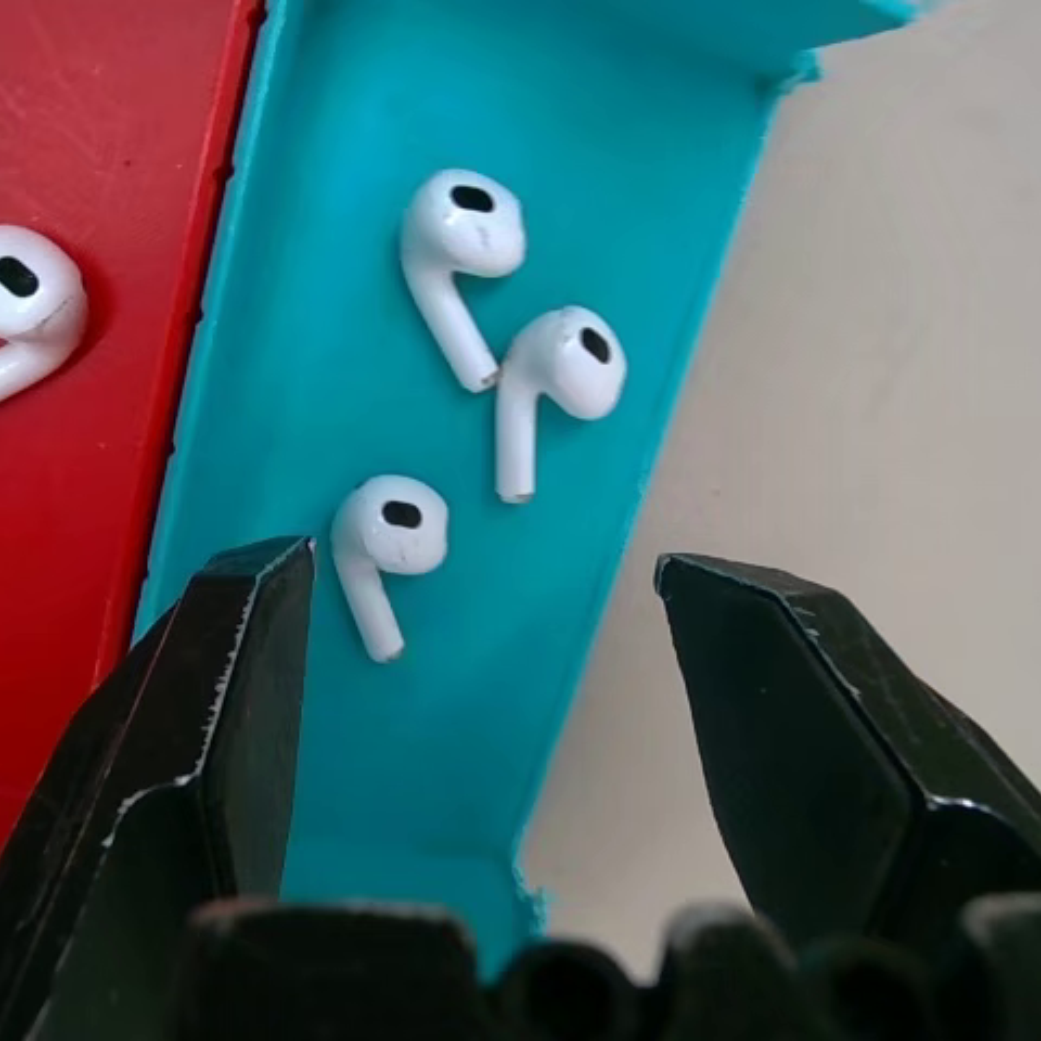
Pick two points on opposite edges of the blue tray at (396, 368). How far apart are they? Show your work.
Physical span ≈ 7.5 cm
Opposite edges: (207, 291), (647, 470)
Span in the image = √((647 - 207)² + (470 - 291)²) = 475 px
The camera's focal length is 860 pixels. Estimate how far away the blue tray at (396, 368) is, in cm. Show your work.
Depth = focal length × physical span / span in the image = 860 × 7.5 / 475 = 13.6 cm
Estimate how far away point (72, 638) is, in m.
0.137
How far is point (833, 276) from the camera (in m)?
0.142
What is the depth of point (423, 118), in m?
0.123
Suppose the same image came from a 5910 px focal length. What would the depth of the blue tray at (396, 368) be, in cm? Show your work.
Depth = focal length × physical span / span in the image = 5910 × 7.5 / 475 = 93.3 cm
